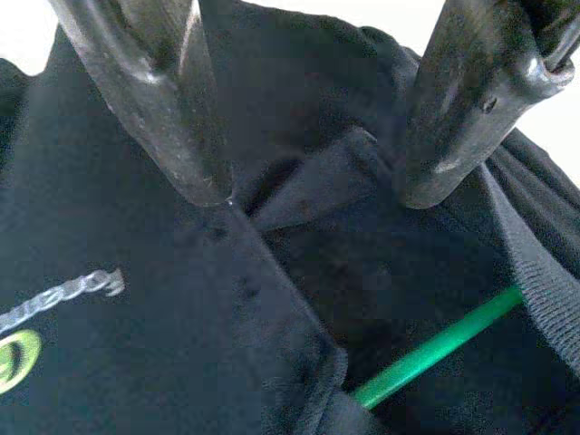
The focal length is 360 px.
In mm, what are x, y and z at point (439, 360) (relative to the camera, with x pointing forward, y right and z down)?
(122, 52, 46)

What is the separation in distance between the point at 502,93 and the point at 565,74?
0.010 meters

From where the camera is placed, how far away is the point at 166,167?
0.240 feet

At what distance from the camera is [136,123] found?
62 millimetres

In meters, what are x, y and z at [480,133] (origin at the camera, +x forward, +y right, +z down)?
(0.066, 0.036, -0.017)

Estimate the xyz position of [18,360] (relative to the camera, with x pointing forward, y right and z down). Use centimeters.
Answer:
(15.4, -11.5, 5.8)

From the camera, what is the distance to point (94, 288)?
170 mm

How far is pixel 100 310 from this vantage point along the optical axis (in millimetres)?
164

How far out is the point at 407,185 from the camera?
0.089m

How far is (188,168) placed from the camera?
0.074 m

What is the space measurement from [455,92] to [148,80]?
5.3 cm

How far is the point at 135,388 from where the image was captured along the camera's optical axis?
0.133 meters

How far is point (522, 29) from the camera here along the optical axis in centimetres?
5.5

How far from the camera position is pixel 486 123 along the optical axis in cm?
6.4
